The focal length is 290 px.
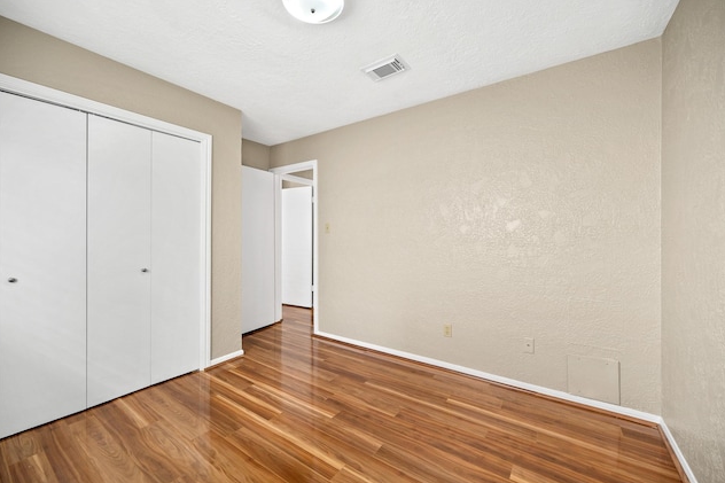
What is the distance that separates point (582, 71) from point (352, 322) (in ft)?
10.3

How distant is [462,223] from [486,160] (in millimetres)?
590

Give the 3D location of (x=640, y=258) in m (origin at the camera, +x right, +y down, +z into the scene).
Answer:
(1.91, 0.12, 1.99)

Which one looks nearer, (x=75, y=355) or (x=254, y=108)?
(x=75, y=355)

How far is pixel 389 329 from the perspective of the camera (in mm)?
3179

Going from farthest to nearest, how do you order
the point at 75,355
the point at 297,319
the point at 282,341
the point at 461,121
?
the point at 297,319
the point at 282,341
the point at 461,121
the point at 75,355

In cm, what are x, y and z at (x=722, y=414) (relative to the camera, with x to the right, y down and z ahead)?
(150, 72, 121)

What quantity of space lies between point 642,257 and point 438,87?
6.67 ft

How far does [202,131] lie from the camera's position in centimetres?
278

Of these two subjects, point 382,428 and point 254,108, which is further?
point 254,108

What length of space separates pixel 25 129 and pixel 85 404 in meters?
1.91

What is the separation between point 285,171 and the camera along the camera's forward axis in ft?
13.6

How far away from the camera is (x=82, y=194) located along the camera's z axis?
2.10 m

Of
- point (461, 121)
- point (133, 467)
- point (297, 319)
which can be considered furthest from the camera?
point (297, 319)

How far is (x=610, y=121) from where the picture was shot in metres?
2.07

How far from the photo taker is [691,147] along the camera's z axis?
4.93ft

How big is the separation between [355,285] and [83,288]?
236cm

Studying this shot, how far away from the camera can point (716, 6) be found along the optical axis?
1.26 metres

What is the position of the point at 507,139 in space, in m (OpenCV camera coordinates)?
(1.24, -0.87, 2.48)

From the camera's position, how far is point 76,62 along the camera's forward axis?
2.07 metres

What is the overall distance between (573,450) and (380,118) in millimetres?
3179

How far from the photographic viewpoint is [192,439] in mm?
1800

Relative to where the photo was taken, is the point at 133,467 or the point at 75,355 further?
the point at 75,355
